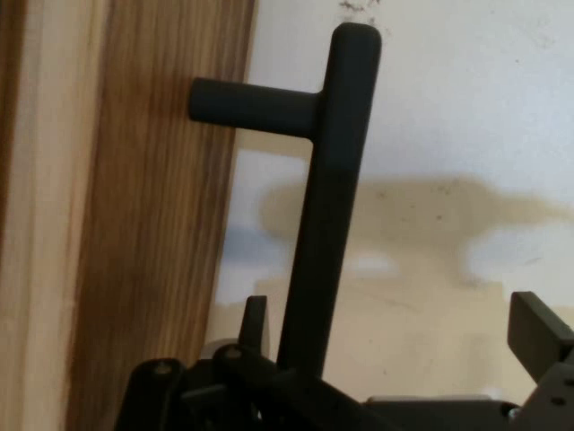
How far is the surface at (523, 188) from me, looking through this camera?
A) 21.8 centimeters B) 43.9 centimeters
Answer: A
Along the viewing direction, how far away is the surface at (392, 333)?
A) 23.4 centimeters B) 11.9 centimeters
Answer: A
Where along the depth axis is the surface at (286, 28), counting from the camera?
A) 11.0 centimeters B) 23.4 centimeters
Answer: B
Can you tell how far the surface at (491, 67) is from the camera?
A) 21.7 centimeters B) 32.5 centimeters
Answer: A
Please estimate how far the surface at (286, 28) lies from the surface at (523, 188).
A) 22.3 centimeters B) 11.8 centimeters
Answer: B
